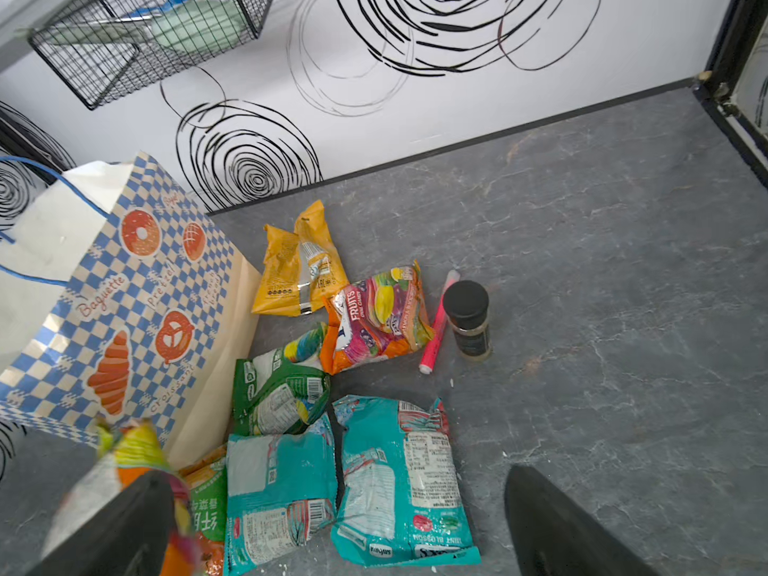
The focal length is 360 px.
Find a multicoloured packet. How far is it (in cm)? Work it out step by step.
Position in the image: (382, 328)
Edges: (361, 282), (382, 359)
Span in the image = √((382 - 361)² + (359 - 282)²) = 80 px
Real span ≈ 9.8 cm
Distance = focal length × real span / span in the image = 360 × 9.8 / 80 = 44.1 cm
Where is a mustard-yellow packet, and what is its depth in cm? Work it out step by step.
Position in the image: (303, 271)
Edges: (277, 228), (306, 313)
Span in the image = √((306 - 277)² + (313 - 228)²) = 90 px
Real span ≈ 14.6 cm
Distance = focal length × real span / span in the image = 360 × 14.6 / 90 = 58.4 cm
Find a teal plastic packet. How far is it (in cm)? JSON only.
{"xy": [399, 524], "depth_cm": 32.7}
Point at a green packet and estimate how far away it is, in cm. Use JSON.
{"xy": [282, 382], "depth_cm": 42.3}
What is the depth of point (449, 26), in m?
0.51
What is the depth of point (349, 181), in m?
0.68
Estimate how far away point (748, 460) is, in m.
0.28
